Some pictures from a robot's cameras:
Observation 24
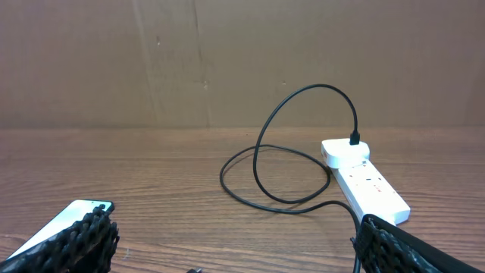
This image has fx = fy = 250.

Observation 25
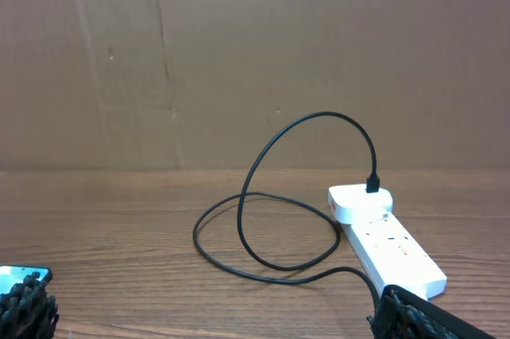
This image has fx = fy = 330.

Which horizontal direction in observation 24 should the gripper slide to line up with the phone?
left
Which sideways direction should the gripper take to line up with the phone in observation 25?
left
